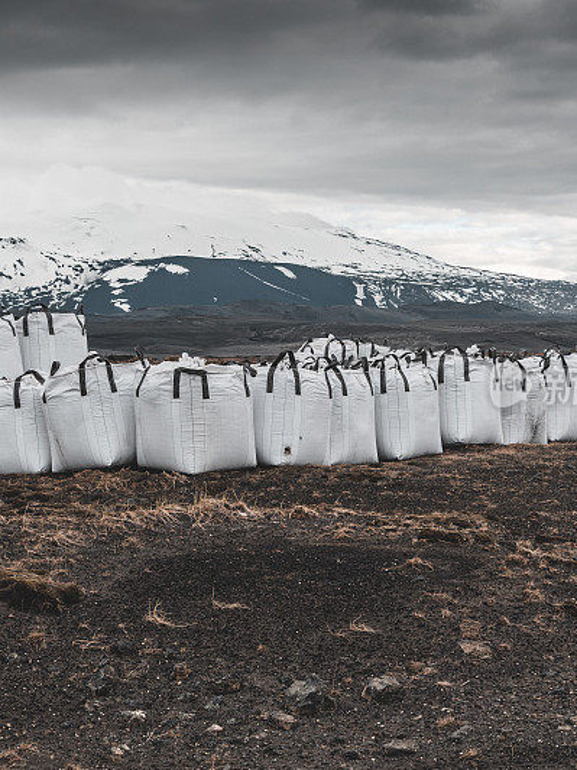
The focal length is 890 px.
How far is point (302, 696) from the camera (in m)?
4.102
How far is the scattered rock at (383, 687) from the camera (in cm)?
421.1
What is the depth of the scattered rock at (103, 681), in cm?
421.9
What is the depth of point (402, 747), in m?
3.674
